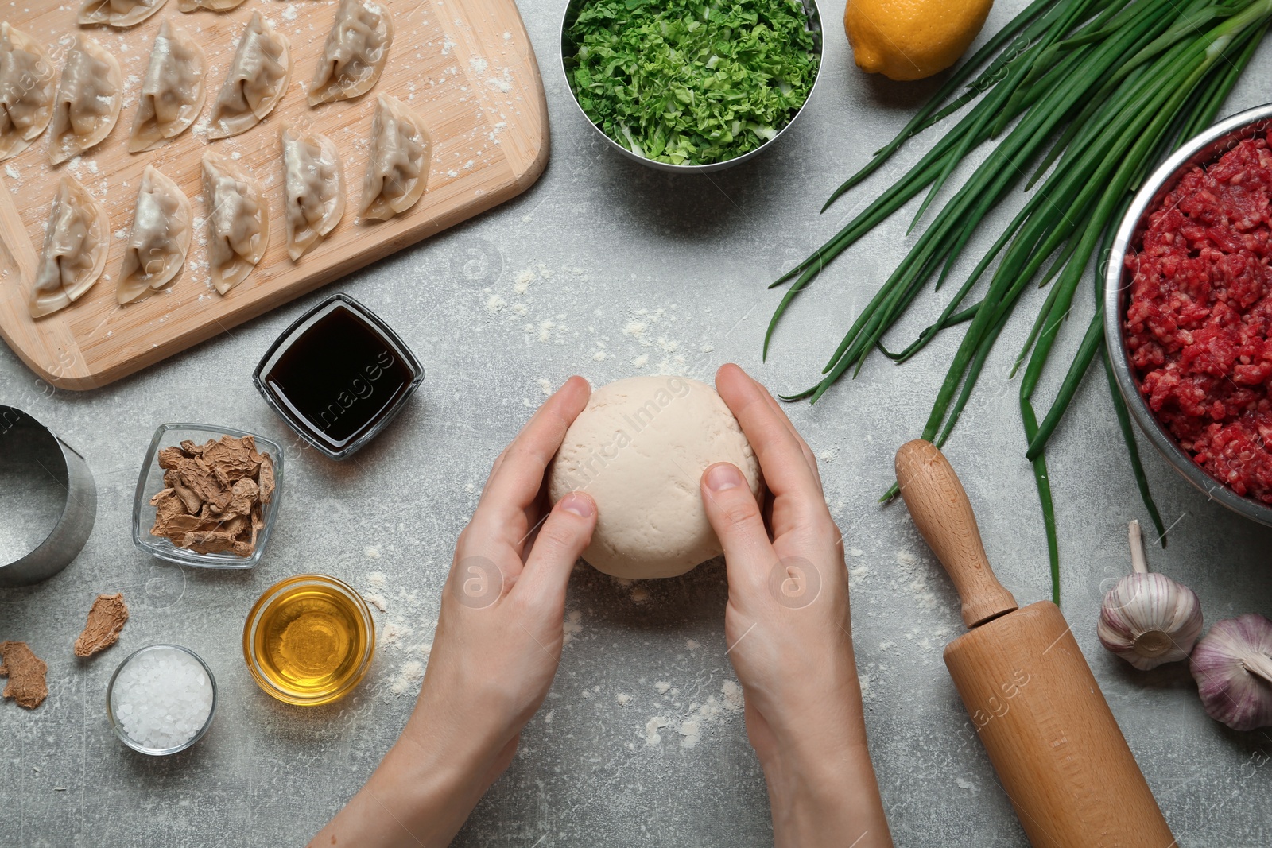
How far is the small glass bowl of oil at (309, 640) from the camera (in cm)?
66.8
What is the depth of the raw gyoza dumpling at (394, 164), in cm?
68.5
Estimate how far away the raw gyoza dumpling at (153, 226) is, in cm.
69.0
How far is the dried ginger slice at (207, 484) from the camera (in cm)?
65.8
